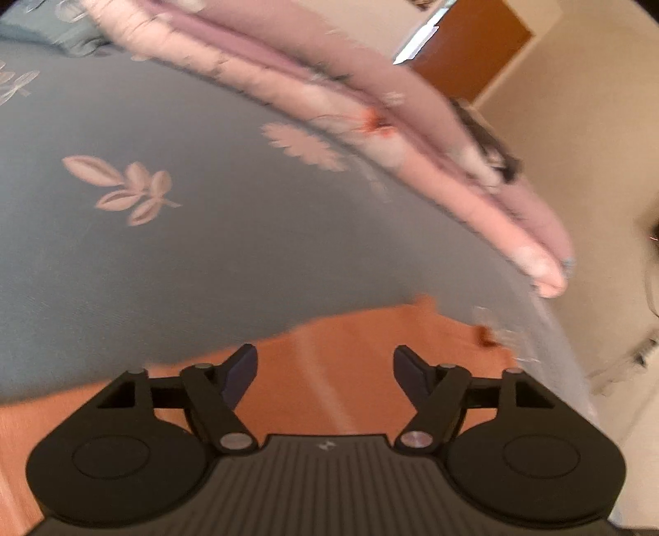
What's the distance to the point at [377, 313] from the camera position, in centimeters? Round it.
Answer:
I'd estimate 28 centimeters.
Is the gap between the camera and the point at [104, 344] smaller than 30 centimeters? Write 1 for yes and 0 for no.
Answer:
1
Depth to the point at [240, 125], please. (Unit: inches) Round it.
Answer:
Depth: 15 inches.
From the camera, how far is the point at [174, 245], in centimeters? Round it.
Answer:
About 22 centimeters.
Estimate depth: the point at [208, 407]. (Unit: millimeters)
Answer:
That's 73 millimeters.
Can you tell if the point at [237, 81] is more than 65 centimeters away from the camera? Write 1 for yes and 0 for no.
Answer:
0
